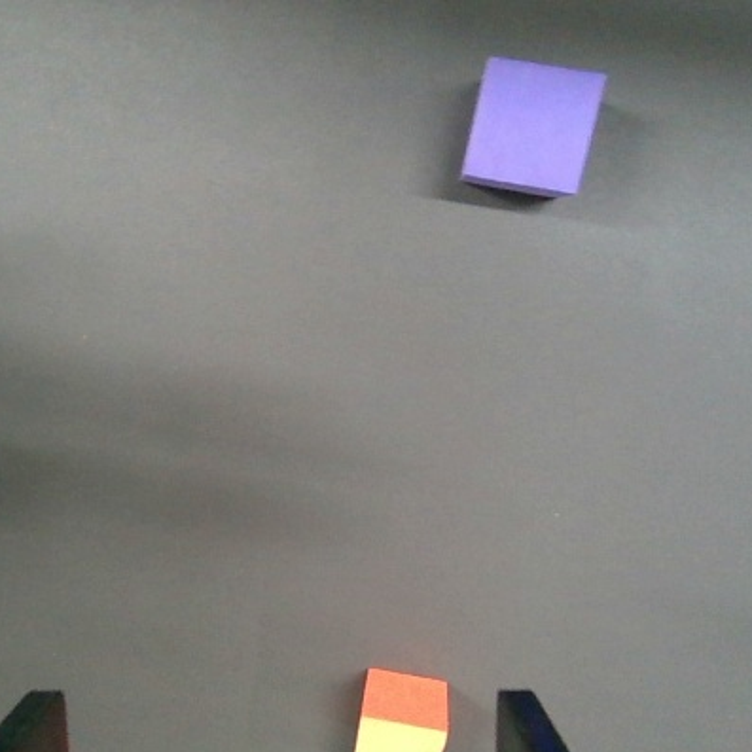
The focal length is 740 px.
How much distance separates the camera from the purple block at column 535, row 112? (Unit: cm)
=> 38.4 cm
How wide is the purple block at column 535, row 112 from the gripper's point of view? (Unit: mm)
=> 62 mm
